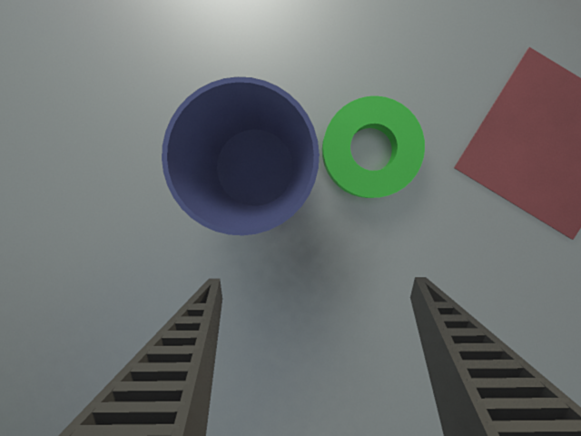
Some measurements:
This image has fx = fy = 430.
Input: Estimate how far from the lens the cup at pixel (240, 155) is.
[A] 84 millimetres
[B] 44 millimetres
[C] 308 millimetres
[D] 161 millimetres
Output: C
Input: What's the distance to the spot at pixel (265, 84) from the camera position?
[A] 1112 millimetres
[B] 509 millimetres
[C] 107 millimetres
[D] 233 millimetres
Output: D
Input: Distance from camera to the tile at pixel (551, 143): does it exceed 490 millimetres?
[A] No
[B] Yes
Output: A
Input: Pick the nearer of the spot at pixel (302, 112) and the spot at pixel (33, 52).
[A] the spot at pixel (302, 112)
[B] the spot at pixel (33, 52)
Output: A
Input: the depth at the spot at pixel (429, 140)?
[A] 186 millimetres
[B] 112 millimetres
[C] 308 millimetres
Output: C
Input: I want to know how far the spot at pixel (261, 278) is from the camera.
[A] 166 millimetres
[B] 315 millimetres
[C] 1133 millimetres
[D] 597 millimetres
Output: B
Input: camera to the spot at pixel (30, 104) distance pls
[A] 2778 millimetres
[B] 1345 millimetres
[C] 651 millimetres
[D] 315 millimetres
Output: D
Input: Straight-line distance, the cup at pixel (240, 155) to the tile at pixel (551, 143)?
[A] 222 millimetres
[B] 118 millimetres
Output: A
